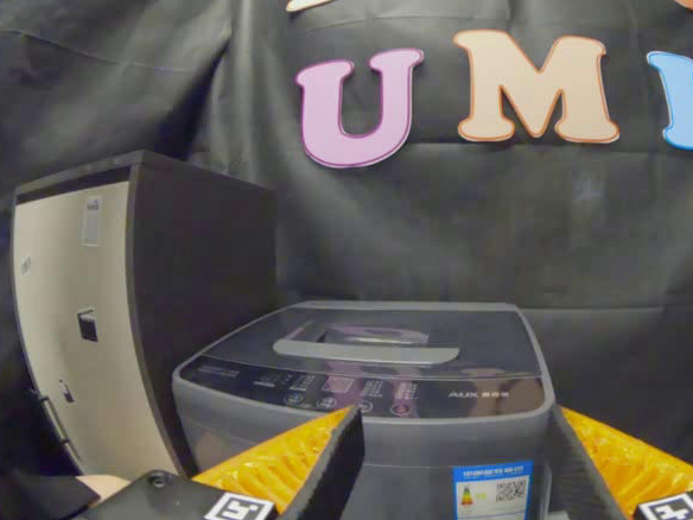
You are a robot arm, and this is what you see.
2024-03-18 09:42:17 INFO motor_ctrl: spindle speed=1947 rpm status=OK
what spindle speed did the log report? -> The log reported a spindle speed of 1947 rpm.
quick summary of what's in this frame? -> A grey top-loading washing machine sits beside a dark-sided cabinet with a light front, with a black fabric backdrop and colorful letters behind and gripper jaws in the foreground.
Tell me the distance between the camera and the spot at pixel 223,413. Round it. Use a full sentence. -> The scene depth at the spot at pixel 223,413 is 32 cm.
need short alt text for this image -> Gripper view of a grey top-load washer
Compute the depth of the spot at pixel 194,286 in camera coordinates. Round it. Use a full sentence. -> The spot at pixel 194,286 lies at roughly 44 cm from the camera.
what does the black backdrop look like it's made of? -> Wrinkled fabric
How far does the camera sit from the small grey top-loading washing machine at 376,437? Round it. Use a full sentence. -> Relative to the camera, the small grey top-loading washing machine at 376,437 sits at a depth of 27 cm.
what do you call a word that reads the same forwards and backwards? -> It's called a palindrome.
